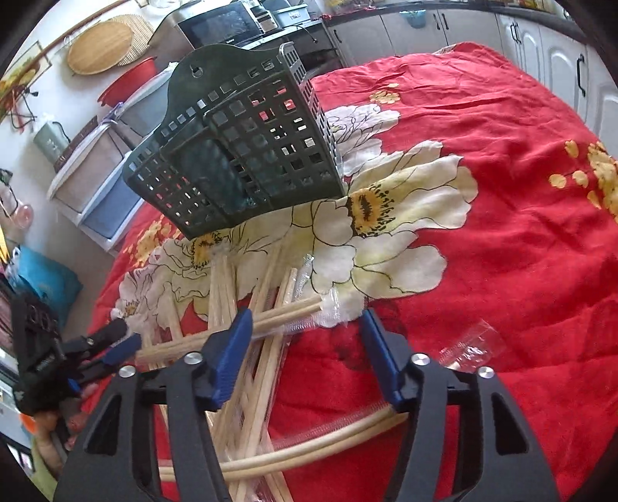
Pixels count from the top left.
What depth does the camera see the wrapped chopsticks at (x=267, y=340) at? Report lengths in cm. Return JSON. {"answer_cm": 12.8}
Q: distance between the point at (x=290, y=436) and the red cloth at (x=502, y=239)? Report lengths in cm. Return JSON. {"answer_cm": 15.8}
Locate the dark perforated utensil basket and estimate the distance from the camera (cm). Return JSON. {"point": [240, 155], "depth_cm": 15.1}
